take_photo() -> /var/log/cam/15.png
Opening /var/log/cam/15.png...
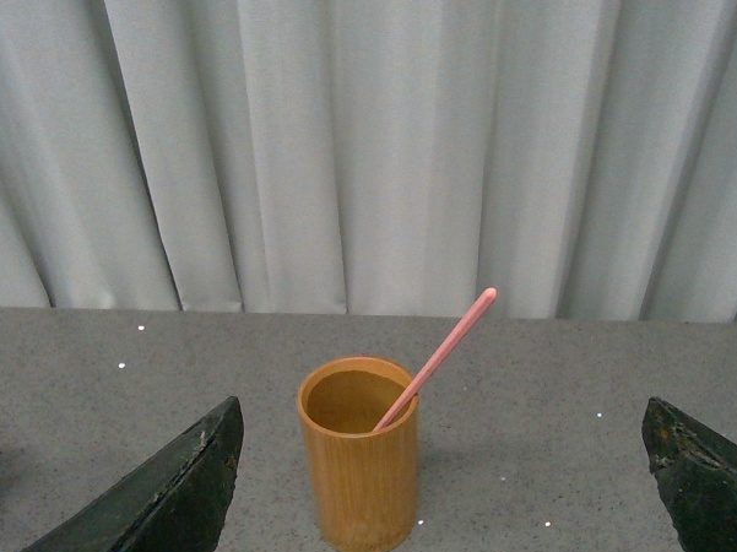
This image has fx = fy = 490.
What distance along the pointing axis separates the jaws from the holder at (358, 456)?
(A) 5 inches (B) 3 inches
A
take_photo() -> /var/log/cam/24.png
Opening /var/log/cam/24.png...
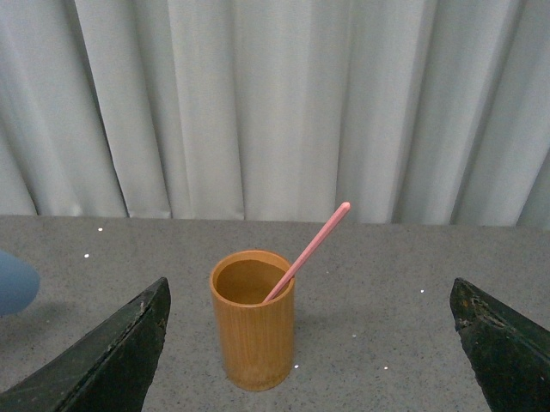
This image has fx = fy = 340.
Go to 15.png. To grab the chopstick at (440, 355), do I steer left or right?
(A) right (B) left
A
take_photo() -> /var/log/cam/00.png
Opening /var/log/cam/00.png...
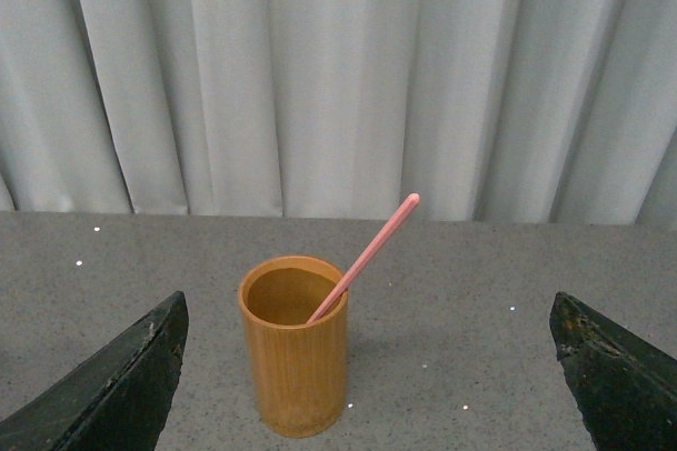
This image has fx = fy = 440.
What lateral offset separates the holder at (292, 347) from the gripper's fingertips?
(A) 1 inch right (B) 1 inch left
B
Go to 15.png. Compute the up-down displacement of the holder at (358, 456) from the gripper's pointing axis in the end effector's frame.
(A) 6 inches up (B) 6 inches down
B
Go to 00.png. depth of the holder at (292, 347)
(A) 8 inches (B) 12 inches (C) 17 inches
B
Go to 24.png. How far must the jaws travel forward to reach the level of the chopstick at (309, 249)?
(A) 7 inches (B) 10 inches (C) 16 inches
A
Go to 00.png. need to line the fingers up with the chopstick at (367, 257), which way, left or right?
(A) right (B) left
A
